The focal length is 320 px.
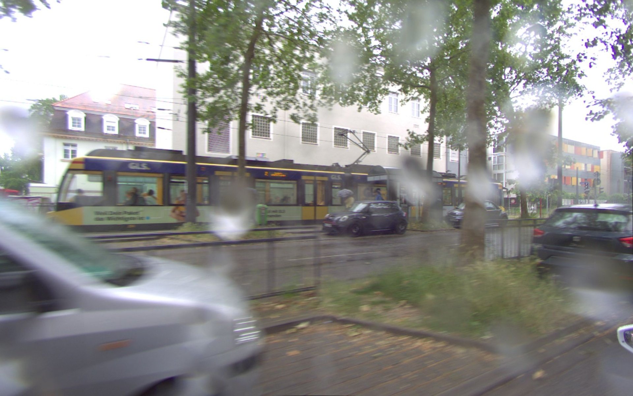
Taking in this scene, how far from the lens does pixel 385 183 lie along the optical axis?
53.8 ft

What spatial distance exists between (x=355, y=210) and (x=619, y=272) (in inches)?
342

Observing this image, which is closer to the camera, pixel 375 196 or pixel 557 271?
pixel 557 271

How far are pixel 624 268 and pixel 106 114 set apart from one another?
51.6 meters

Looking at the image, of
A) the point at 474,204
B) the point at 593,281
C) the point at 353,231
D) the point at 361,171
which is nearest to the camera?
the point at 474,204

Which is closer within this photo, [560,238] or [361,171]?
[560,238]

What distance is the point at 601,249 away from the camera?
202 inches

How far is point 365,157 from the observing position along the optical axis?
2853 centimetres

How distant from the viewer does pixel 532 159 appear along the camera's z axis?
19.4 metres

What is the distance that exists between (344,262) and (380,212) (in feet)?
10.7

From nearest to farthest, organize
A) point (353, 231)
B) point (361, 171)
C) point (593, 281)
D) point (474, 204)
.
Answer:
point (474, 204) → point (593, 281) → point (353, 231) → point (361, 171)

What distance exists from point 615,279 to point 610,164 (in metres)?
86.9

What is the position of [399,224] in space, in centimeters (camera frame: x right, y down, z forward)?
(347, 100, 1397)

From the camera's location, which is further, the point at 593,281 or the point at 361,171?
the point at 361,171

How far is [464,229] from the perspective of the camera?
16.1 ft

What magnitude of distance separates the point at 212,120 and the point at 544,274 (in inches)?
404

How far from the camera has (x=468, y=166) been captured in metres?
4.97

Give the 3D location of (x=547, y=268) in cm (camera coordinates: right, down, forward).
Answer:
(387, 111, 549)

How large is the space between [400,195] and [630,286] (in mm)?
12786

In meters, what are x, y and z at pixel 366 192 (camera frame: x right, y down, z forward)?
(2.72, -0.41, 18.38)

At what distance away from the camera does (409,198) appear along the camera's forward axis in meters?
17.4

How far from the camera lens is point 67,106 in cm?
4125

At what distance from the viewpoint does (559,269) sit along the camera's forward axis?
5.45 meters
